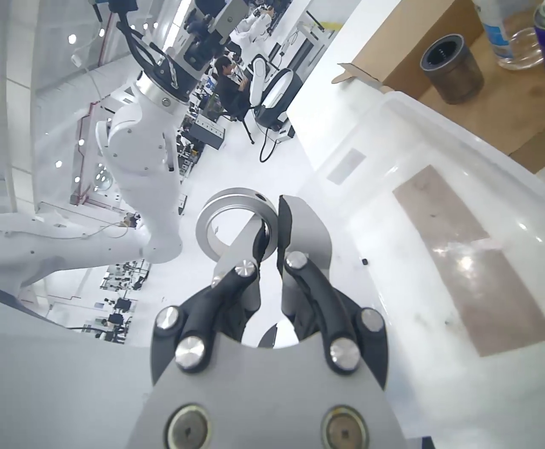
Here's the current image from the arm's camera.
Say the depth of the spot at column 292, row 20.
approximately 1.854 meters
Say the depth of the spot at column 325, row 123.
approximately 0.513 meters
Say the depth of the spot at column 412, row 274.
approximately 0.244 meters
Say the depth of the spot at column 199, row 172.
approximately 5.313 meters
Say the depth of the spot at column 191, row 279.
approximately 2.963 meters
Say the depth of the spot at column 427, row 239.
approximately 0.243 meters
